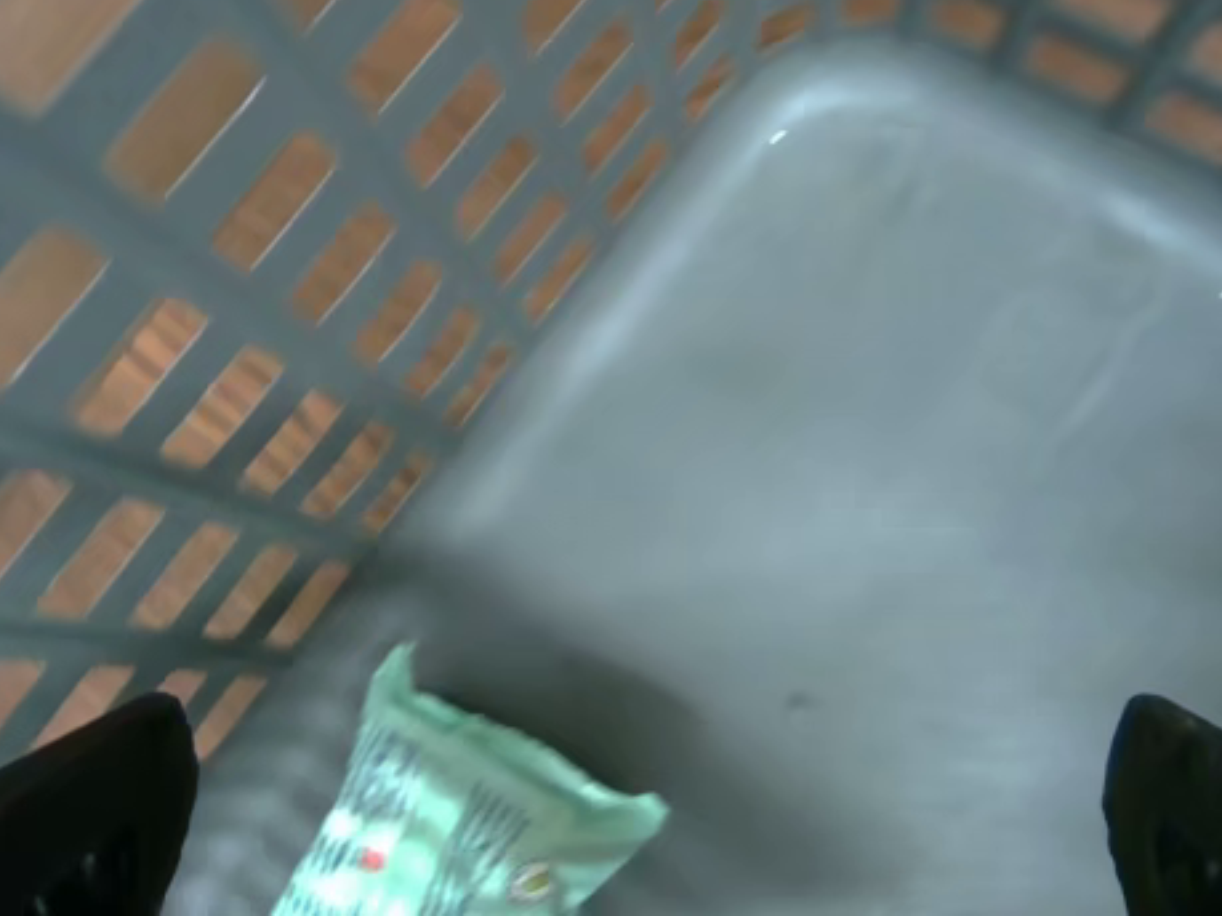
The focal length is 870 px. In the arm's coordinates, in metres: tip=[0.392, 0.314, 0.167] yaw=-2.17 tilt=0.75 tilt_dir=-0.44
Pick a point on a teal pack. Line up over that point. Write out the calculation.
Teal pack: at (469, 826)
Where the gripper would land: (709, 712)
Error right in the picture ≈ -0.055 m
Error up in the picture ≈ -0.027 m
Picture right, in the arm's axes = (cos(yaw), sin(yaw)) = (cos(-2.17), sin(-2.17)) = (-0.564, -0.826)
Picture up, in the arm's axes = (-sin(yaw), cos(yaw)) = (0.826, -0.564)
Move = error right × picture right + error up × picture up = -0.055 × (-0.564, -0.826) + (-0.027) × (0.826, -0.564) = (0.009, 0.061) m
New position = tip + move = (0.392, 0.314) + (0.009, 0.061) = (0.401, 0.375) m
Length of the move = √(0.009² + 0.061²) = 0.062 m
Lined up already (within 0.02 m)? 0.062 ≥ 0.02, so no
